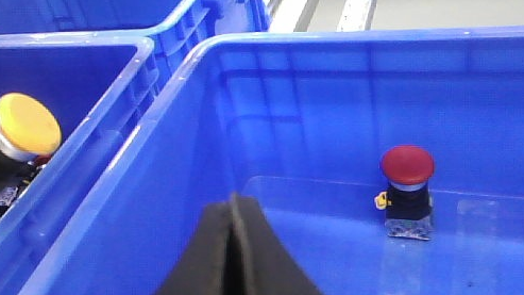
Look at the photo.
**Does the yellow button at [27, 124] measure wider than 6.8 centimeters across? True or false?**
False

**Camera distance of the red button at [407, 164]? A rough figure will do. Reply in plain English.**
The camera sees the red button at [407, 164] at a depth of 38 centimeters.

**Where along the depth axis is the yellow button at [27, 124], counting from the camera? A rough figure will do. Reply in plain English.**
The yellow button at [27, 124] is at a depth of 28 centimeters.

